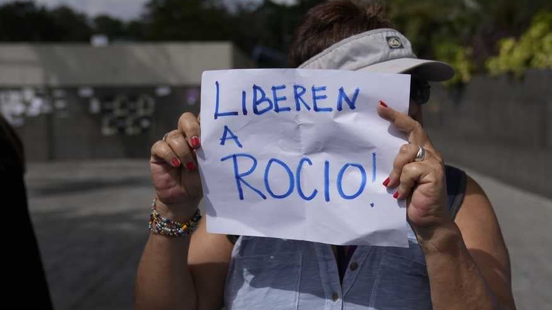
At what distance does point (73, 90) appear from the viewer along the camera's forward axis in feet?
55.4

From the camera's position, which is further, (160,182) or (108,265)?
(108,265)

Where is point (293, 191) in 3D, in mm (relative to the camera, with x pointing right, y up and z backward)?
(45, -95, -1663)

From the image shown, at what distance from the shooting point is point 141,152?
17.2 m

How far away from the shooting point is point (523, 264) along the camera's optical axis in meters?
5.43

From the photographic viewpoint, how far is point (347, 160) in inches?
63.1

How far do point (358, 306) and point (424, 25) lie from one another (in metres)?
15.3

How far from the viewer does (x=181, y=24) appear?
5121 centimetres

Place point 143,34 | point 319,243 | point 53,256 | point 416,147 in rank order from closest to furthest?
point 416,147, point 319,243, point 53,256, point 143,34

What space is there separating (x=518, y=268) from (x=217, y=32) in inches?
1921

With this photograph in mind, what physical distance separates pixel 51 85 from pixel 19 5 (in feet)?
147

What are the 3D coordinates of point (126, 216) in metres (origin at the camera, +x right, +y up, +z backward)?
(-1.96, -0.80, -8.47)

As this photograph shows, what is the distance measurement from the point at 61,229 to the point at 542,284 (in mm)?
5416

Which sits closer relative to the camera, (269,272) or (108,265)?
(269,272)

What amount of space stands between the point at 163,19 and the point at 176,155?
5208cm

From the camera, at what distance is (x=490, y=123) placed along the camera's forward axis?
11.1 m

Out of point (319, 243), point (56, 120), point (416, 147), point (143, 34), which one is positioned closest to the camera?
point (416, 147)

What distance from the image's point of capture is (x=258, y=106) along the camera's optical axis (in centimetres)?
165

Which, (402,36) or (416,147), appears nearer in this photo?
(416,147)

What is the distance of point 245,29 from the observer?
5741 cm

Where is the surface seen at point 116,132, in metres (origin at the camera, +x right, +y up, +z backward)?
(-4.18, 0.60, -16.99)

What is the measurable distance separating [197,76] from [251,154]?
15708 millimetres

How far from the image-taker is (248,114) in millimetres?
1664
